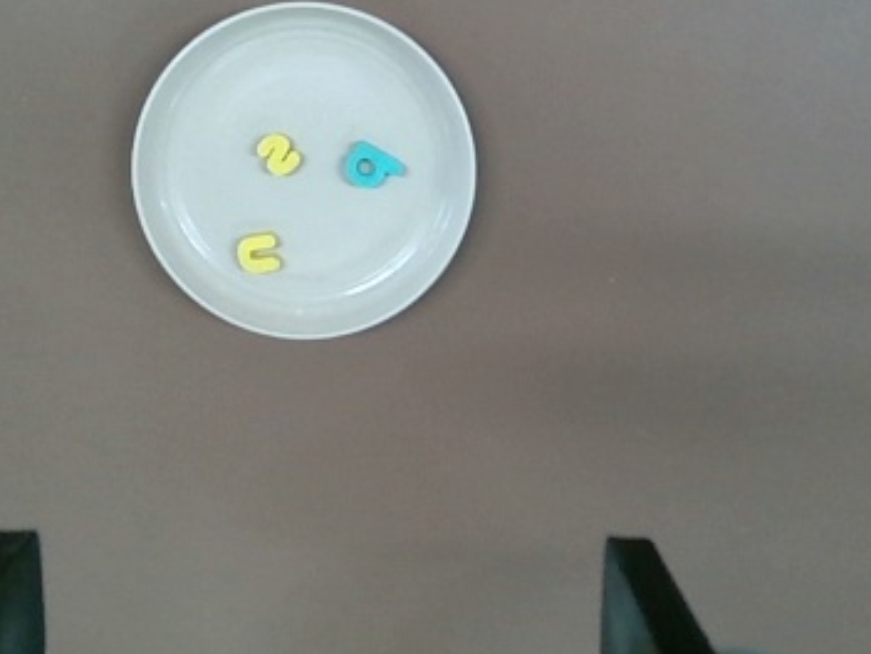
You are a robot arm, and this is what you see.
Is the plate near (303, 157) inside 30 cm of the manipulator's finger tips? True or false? False.
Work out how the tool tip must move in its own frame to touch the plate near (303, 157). 4.0 cm to the left, 4.3 cm up, 41.7 cm forward.
